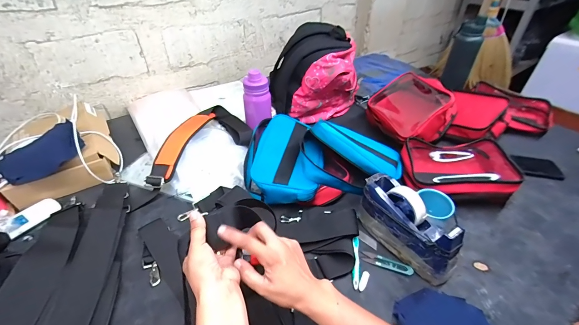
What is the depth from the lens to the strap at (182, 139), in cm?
75.7
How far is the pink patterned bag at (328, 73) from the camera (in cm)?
89.2
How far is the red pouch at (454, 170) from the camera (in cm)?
67.3
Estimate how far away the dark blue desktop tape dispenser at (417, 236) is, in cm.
52.9
